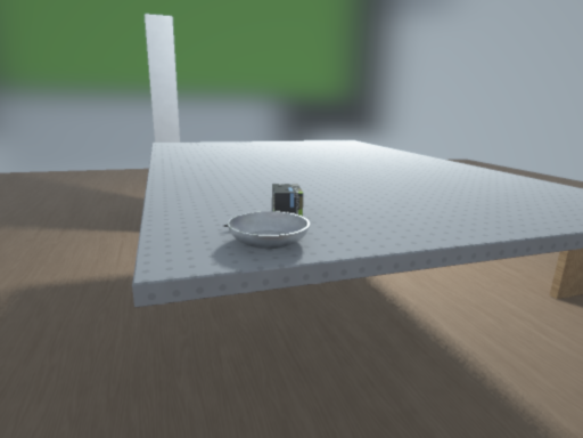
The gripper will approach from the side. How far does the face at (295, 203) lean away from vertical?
approx. 0 degrees
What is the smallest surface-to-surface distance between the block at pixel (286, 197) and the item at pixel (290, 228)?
approx. 34 mm
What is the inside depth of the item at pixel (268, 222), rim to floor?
approx. 25 mm
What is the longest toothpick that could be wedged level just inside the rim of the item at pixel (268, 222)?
approx. 113 mm
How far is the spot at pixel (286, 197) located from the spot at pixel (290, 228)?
approx. 70 mm
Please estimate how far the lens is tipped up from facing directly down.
approx. 73 degrees
